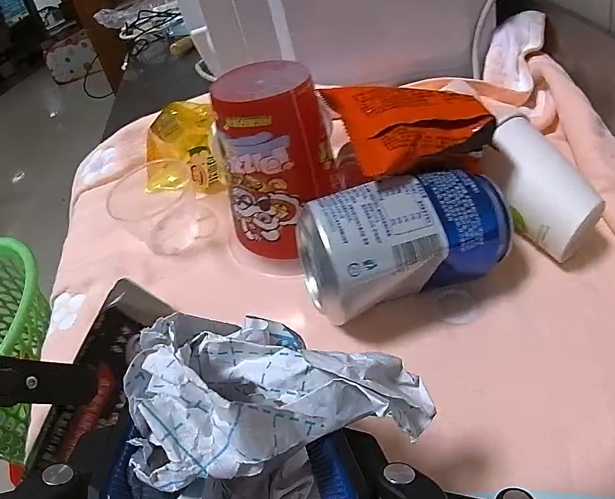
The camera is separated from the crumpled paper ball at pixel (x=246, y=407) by 8 centimetres.
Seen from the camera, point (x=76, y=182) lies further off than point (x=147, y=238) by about 9 centimetres.
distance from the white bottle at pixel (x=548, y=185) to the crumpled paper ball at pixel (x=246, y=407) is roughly 23 centimetres
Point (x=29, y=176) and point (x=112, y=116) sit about 211 centimetres from each other.
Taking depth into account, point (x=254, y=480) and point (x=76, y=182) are 40 centimetres apart.
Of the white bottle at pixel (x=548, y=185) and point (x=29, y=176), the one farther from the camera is point (x=29, y=176).
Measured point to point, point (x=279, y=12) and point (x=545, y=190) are 25 centimetres apart.
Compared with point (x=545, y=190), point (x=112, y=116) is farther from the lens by 30 centimetres.
